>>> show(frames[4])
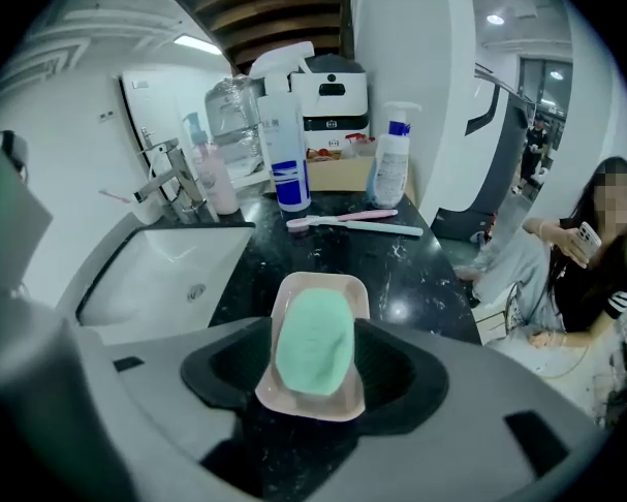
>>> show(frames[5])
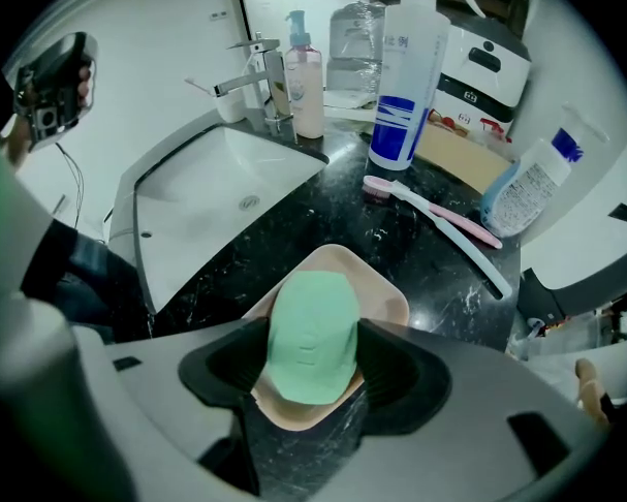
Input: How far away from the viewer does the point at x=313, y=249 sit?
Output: 14 centimetres.
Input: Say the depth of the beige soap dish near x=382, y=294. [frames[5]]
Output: 11 centimetres.
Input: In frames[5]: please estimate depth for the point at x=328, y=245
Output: 14 centimetres.
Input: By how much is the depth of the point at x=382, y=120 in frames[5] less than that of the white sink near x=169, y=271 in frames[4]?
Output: 21 centimetres.
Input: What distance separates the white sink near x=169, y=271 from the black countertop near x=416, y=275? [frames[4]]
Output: 56 centimetres.
